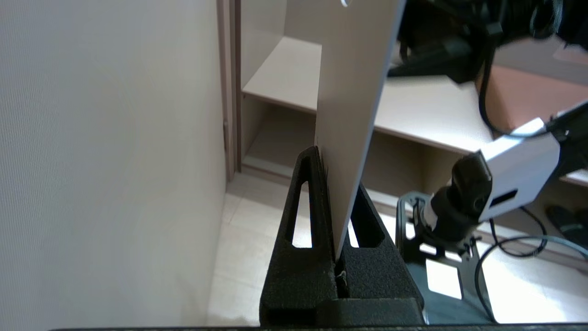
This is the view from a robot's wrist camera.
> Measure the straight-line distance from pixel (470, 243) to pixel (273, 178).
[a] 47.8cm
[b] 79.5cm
b
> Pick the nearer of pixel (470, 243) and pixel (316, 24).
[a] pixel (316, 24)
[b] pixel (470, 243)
b
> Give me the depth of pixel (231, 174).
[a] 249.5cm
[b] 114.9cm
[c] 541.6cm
b
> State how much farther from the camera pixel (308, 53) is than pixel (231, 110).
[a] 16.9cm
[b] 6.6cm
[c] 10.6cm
a
